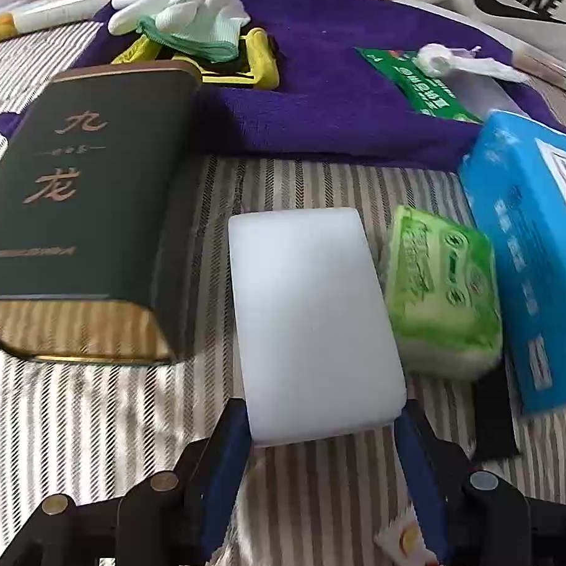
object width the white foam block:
4.8 cm
